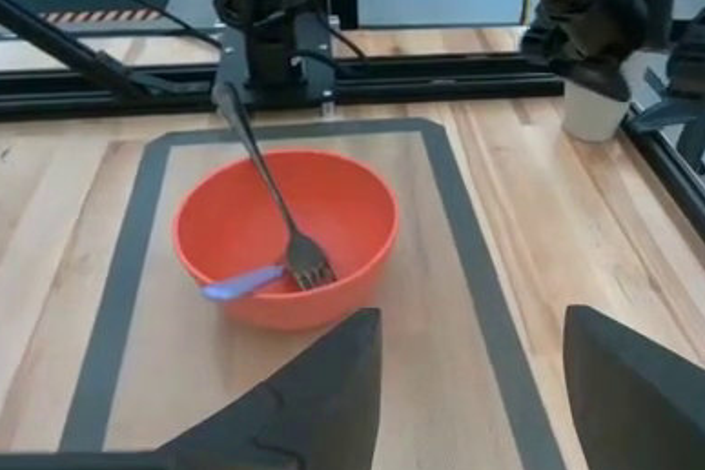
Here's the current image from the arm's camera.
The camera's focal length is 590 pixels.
Input: Measured directly from the gripper's fingertips, is the metal fork seen at 308,265 at most 600 millimeters away? Format: JSON
Output: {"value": true}
Input: Relative to the bowl seen at 341,199, is the gripper on the right? Format: JSON
Output: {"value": true}
